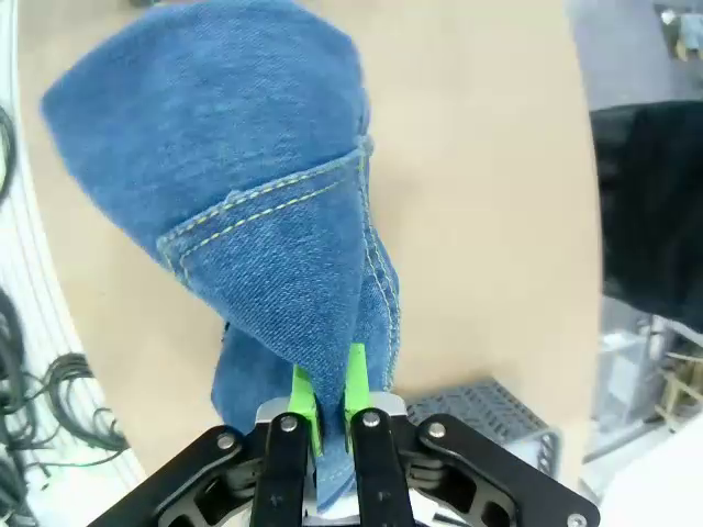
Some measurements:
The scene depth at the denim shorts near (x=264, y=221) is 10.8 cm.
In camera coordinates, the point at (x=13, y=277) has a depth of 45.4 cm.
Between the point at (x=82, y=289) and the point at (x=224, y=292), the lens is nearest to the point at (x=224, y=292).
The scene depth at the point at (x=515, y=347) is 42.5 cm.
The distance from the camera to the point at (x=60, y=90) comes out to 9.1 cm.
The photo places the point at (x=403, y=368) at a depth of 41.1 cm.
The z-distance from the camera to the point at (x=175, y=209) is 10.4 cm.
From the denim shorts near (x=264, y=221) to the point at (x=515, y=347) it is 39.4 cm.
